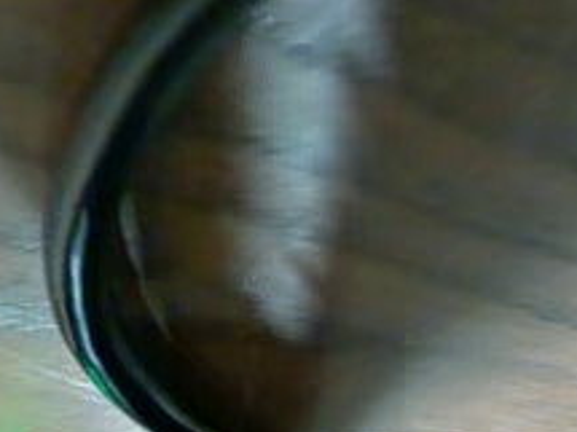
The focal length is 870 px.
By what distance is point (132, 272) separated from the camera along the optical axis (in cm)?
6.6

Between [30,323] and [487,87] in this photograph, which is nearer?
[487,87]

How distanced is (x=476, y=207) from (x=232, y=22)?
0.02m

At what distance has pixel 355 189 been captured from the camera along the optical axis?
0.06m

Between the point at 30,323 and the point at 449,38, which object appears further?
the point at 30,323

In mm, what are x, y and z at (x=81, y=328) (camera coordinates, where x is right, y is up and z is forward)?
(-16, -9, 68)

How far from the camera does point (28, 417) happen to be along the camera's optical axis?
8.7cm

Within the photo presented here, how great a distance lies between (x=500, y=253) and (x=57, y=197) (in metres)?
0.03

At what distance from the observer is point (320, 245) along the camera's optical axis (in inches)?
2.51

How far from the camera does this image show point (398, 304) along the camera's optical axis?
70 millimetres

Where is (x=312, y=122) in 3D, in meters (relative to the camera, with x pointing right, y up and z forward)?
(0.001, 0.006, 0.054)

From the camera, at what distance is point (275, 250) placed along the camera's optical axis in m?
0.06

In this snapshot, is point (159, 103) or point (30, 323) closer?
point (159, 103)

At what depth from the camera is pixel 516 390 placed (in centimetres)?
8.3

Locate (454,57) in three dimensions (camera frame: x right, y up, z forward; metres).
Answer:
(0.009, 0.009, 0.050)

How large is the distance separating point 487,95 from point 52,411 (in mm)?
56

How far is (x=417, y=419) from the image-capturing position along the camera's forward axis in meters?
0.09

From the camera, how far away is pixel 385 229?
62 mm
